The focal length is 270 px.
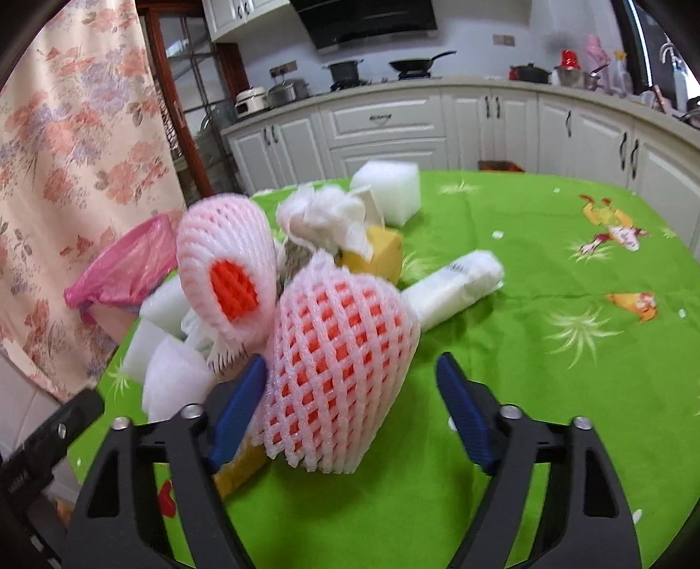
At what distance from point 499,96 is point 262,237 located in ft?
5.36

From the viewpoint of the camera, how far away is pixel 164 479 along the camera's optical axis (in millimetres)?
128

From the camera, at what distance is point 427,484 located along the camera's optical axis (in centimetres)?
11.0

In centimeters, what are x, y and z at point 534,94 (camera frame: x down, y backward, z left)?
(-109.3, -94.0, -102.5)

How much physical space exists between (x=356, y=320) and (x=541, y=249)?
224 mm

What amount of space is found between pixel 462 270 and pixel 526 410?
0.10m

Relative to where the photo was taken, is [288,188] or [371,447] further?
[288,188]

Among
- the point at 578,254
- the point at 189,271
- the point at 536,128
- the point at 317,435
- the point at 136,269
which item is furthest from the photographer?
the point at 536,128

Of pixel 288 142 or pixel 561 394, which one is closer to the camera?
pixel 561 394

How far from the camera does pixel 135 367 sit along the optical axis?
0.16m

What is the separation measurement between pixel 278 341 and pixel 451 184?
35.3 centimetres

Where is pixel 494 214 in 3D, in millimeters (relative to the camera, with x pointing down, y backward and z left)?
(-88, -278, -169)

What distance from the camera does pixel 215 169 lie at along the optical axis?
1.82 m

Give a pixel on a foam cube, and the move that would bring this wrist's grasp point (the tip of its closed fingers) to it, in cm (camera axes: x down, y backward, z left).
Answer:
(390, 188), offset (-14.1, -13.6, -3.9)

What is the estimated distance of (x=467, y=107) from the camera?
1155 millimetres

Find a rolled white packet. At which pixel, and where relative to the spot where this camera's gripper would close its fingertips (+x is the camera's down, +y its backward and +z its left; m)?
(455, 285), offset (-0.039, -0.042, -0.068)

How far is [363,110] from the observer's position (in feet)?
4.39

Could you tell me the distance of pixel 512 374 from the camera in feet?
0.46

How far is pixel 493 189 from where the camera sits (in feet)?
1.07
